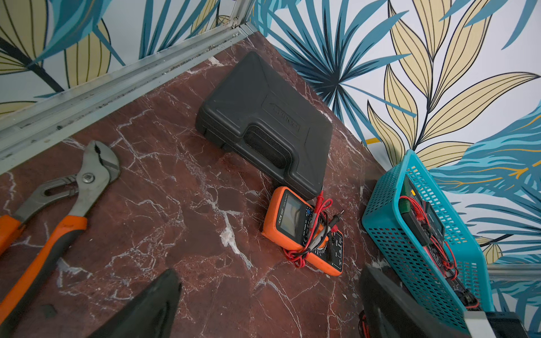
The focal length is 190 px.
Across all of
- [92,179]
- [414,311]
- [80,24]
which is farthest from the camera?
[80,24]

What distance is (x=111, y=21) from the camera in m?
0.263

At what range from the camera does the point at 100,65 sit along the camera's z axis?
29.7cm

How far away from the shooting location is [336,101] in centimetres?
57.8

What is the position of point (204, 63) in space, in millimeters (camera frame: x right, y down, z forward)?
(-130, -194, 373)

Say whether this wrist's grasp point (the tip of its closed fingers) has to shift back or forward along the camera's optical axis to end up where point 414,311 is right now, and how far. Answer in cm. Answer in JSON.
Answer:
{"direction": "back", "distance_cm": 3.1}

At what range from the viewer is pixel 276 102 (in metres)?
0.344

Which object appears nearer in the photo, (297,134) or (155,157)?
(155,157)

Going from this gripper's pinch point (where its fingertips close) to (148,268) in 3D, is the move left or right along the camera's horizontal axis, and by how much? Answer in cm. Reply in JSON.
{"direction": "left", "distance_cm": 14.0}

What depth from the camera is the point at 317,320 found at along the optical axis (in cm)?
30.4

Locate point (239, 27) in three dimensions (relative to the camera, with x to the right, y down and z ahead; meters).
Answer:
(-0.080, -0.349, 0.501)

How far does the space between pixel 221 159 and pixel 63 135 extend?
18.9 cm

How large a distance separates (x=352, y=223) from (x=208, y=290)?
0.333 metres

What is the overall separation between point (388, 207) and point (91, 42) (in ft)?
1.814

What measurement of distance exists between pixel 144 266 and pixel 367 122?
618mm

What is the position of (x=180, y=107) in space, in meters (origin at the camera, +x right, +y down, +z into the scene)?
(-0.147, -0.094, 0.311)

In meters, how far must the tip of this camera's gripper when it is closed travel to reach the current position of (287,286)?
0.240

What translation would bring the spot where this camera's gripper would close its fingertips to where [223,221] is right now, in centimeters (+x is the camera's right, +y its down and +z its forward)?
(-6.9, 2.4, 18.6)

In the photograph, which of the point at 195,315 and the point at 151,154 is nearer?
the point at 195,315

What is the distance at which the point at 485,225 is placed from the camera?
0.629 metres

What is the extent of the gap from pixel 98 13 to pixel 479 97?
2.407 feet

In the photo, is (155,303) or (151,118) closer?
(155,303)

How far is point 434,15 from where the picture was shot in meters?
0.386

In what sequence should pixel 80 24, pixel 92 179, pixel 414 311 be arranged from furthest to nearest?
pixel 80 24 → pixel 92 179 → pixel 414 311

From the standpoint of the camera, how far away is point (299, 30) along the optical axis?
50.4 cm

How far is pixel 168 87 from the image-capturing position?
1.028ft

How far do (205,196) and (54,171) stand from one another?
16.2 centimetres
